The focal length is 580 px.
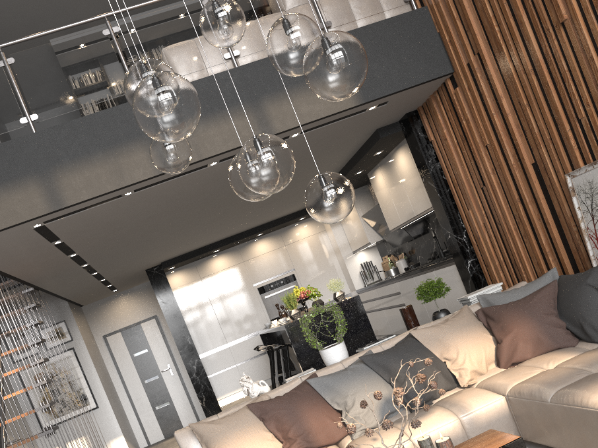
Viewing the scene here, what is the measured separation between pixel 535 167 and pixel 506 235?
769 millimetres

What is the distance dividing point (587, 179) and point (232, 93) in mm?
2698

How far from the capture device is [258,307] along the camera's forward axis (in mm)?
9224

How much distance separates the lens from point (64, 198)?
4.39 m

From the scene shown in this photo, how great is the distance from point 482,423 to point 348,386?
0.88 metres

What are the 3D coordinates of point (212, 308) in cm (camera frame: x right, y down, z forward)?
(-138, 133, 908)

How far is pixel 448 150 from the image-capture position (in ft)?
18.7

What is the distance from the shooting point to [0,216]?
427cm

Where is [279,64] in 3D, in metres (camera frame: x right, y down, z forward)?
(-0.08, -0.64, 2.52)

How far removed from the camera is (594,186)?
13.3ft

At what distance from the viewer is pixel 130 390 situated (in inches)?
376

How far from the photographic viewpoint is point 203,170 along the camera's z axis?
497 centimetres

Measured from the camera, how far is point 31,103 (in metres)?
4.57

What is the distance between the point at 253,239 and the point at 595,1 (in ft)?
21.1

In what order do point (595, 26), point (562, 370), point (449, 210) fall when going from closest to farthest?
point (562, 370) → point (595, 26) → point (449, 210)

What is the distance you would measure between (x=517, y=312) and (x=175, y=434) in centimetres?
250

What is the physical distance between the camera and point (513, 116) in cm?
470

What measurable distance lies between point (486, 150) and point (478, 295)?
1394 mm

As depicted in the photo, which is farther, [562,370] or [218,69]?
[218,69]

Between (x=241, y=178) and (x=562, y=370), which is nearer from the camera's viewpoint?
(x=241, y=178)

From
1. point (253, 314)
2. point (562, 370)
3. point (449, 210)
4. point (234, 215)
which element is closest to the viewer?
point (562, 370)

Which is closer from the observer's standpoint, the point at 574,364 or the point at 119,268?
the point at 574,364

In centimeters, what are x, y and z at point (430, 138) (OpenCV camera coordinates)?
(128, -81, 589)
